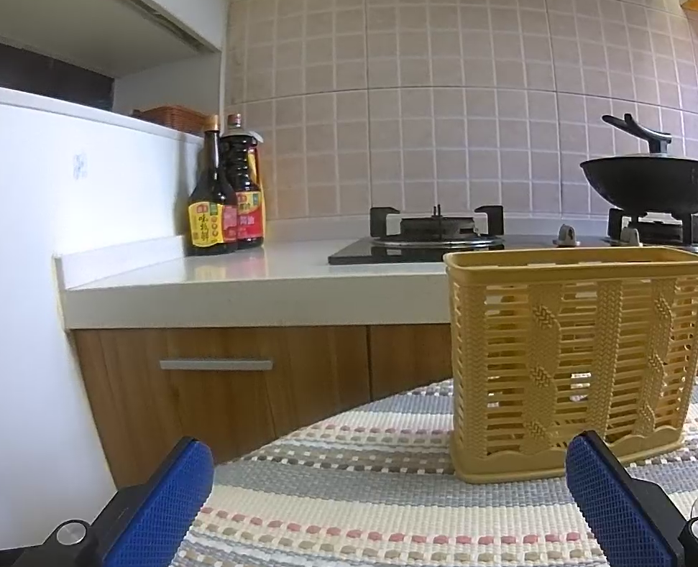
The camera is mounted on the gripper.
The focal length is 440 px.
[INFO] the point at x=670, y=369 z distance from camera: 235 millimetres
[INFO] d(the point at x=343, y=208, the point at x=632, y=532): 985 millimetres
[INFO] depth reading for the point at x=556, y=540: 196 millimetres
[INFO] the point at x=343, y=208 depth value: 1020 millimetres
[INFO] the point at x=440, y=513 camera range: 239 millimetres
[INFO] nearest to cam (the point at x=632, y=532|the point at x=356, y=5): The point at x=632, y=532
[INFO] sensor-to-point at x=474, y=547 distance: 205 millimetres
